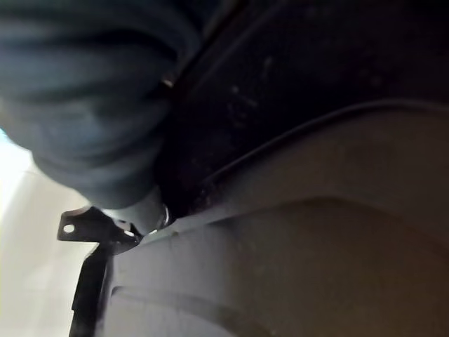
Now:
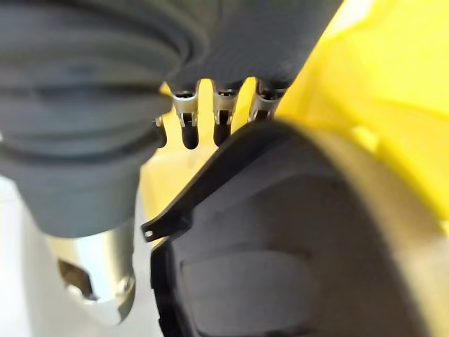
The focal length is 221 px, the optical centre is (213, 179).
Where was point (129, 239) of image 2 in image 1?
on the gripper
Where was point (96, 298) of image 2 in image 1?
moved
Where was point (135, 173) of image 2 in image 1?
on the gripper
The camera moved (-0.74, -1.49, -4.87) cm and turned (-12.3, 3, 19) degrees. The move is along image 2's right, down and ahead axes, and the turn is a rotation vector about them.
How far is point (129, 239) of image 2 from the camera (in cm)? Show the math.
In image 1: it moves with the camera, so can't triangulate
Depth ~ 7.9 cm
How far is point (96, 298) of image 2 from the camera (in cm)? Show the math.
In image 1: it moved, so can't triangulate
Depth ~ 8.4 cm
